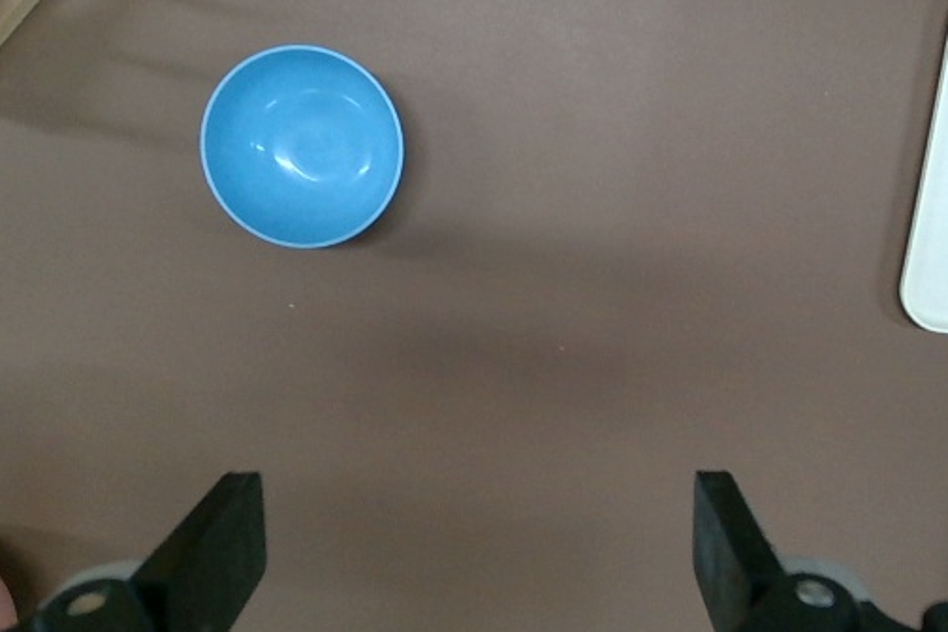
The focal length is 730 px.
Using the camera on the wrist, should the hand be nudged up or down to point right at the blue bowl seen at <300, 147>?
Should be up.
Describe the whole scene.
A round, glossy blue bowl sits empty toward the upper left of a mostly bare brown surface. Part of a white object with a rounded corner shows at the right edge, and a small pinkish object is partly visible at the lower left. Two dark gripper fingers reach in from the bottom of the view.
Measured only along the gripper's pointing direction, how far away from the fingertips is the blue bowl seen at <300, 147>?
About 15 inches along the axis.
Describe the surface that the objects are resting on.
A plain brown surface.
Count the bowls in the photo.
There is one bowl.
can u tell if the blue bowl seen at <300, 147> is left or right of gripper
Going by the photo, left.
